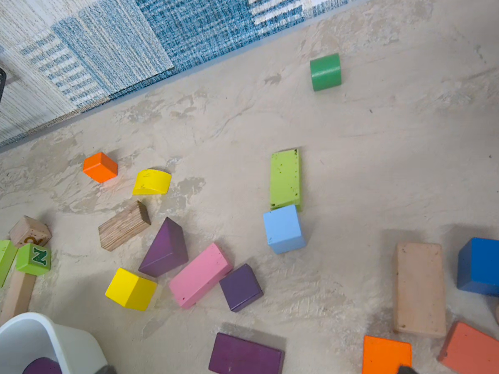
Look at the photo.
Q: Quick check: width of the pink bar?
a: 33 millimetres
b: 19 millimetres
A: a
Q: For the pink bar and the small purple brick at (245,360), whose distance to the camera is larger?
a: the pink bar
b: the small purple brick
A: a
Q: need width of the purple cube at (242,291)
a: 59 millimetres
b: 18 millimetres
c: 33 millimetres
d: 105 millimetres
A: c
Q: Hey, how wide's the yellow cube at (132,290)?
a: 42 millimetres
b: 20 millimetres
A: a
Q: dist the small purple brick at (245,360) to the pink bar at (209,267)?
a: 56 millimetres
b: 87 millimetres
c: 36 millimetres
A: b
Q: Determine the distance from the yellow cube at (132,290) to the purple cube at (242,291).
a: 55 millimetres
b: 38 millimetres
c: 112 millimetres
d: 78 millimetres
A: c
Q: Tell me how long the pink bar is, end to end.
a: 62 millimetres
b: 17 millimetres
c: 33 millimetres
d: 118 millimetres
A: a
